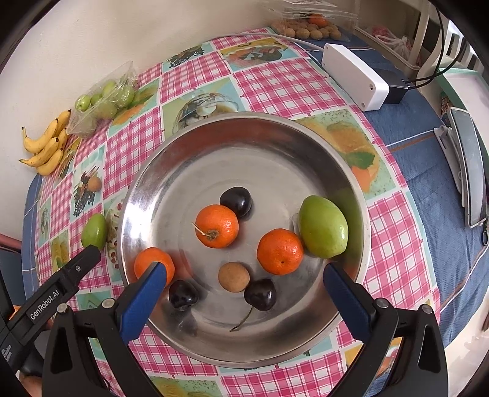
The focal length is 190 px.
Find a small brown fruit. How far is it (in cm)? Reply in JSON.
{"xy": [233, 276], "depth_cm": 14.5}
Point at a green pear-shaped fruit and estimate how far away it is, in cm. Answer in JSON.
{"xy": [323, 226], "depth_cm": 12.8}
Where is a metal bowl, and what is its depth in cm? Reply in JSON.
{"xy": [269, 154], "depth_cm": 18.4}
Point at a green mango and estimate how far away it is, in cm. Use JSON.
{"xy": [94, 233], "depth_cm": 18.2}
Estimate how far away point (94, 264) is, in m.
0.13
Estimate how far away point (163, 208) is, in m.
0.20
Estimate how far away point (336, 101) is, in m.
0.19
